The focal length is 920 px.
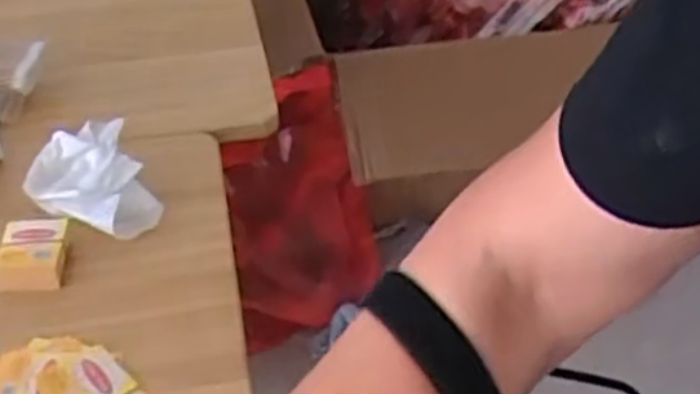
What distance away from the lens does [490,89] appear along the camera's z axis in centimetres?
115.7

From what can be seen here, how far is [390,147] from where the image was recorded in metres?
1.12

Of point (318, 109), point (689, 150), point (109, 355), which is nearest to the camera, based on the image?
point (689, 150)

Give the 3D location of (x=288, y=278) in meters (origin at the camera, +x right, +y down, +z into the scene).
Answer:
(-0.080, 0.104, 1.196)

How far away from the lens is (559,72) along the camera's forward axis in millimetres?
1177

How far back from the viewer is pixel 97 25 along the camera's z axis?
805 mm

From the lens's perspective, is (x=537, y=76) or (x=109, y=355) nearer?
(x=109, y=355)

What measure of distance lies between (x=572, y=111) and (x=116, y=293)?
34.2cm

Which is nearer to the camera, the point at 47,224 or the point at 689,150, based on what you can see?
the point at 689,150

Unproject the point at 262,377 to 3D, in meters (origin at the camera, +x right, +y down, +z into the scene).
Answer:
(-0.113, 0.230, 1.193)

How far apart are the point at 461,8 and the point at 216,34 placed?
0.50m

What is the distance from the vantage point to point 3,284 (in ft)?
1.85

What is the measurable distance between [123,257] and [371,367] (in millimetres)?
293

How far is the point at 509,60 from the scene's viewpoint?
1.16 metres

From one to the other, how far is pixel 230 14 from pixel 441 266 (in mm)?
522

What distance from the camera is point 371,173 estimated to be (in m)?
1.12

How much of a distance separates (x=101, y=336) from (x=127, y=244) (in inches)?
2.88

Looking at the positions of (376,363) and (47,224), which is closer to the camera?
(376,363)

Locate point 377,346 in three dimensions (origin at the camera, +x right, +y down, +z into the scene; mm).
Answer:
(10, 54, 344)

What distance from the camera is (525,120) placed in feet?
3.89

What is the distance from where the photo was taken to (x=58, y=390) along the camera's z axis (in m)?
0.50

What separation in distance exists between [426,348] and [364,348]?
24 mm

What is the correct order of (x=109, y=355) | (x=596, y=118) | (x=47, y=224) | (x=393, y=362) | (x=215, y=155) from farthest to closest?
1. (x=215, y=155)
2. (x=47, y=224)
3. (x=109, y=355)
4. (x=393, y=362)
5. (x=596, y=118)
